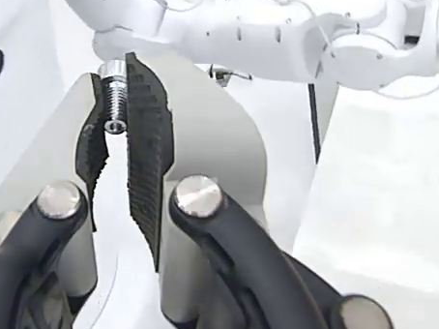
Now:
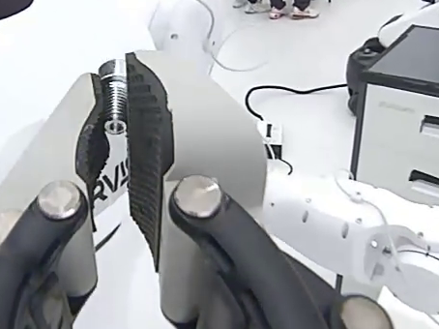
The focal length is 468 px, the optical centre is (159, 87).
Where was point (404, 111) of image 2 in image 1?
out of view
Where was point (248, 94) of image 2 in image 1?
out of view
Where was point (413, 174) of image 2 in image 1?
out of view
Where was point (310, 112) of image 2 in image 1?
out of view
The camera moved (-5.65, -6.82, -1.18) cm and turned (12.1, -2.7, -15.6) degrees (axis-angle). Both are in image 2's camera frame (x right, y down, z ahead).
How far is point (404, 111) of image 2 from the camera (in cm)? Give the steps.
Match in image 1: out of view, so can't triangulate
Depth ≈ 86.5 cm
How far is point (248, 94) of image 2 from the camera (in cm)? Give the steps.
Match in image 1: out of view, so can't triangulate
Depth ≈ 246.6 cm
